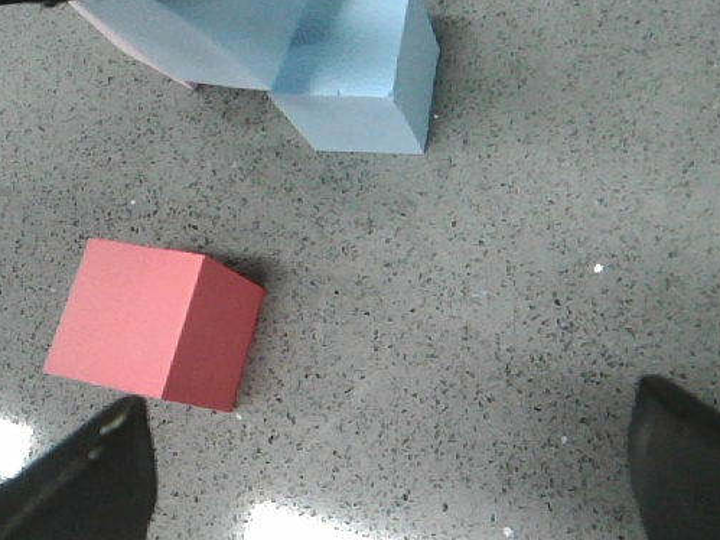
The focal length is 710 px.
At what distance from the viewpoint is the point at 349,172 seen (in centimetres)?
36.2

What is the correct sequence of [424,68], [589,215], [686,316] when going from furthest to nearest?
[424,68] > [589,215] > [686,316]

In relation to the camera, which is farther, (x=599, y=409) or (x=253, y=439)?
(x=253, y=439)

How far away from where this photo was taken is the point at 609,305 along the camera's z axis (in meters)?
0.306

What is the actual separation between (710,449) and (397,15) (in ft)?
0.830

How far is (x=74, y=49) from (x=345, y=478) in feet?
1.019

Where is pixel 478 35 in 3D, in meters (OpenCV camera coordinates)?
(0.061, -0.121, 0.362)

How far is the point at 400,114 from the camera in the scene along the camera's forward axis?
31.2cm

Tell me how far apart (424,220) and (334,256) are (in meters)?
0.049

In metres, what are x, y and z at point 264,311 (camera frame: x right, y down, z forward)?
(-0.047, 0.020, 0.355)

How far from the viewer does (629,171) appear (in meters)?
0.319

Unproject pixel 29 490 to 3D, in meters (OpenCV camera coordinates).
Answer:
(-0.039, 0.026, 0.087)

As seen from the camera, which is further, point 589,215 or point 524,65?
point 524,65

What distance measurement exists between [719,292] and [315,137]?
0.198 m

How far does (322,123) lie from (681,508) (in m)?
0.266

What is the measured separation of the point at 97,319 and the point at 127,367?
27 mm

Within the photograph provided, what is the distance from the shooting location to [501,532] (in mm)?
295

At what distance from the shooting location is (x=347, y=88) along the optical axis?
0.988 ft

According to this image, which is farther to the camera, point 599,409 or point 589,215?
point 589,215

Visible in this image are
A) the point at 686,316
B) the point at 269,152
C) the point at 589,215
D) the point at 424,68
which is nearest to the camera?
the point at 686,316

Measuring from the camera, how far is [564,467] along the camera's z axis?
0.964 ft

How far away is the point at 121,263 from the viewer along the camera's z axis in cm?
31.5

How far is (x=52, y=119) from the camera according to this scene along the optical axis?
0.433m
